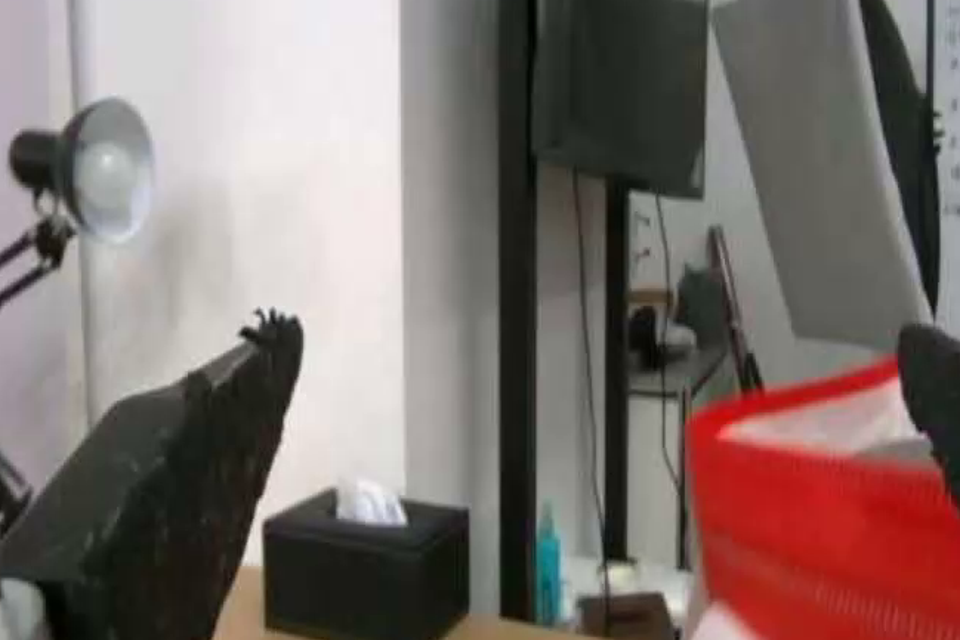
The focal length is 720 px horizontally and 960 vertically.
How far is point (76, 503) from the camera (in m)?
0.079
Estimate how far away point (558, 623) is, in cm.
111.7
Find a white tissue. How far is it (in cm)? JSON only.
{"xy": [363, 501], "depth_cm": 81.8}
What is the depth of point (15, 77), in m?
1.096
